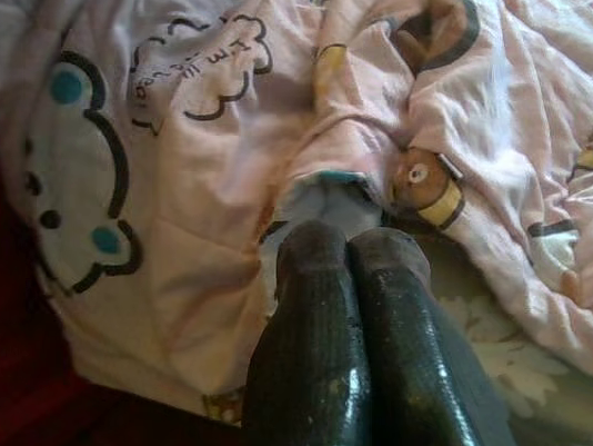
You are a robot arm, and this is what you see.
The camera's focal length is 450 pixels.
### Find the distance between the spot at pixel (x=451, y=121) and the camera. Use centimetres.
about 29.0 cm

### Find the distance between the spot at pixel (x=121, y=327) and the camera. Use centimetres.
about 39.2 cm

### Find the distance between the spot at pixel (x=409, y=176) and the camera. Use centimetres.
about 28.4 cm

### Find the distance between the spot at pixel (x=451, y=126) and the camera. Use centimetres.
about 28.8 cm

